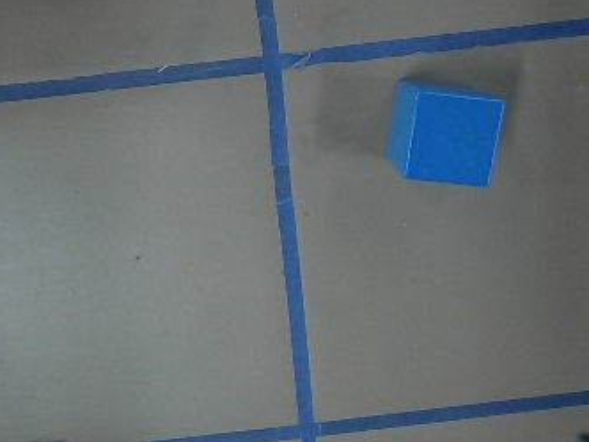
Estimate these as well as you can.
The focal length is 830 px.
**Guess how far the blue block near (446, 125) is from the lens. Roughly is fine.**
45 cm

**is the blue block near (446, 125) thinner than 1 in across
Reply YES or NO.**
NO

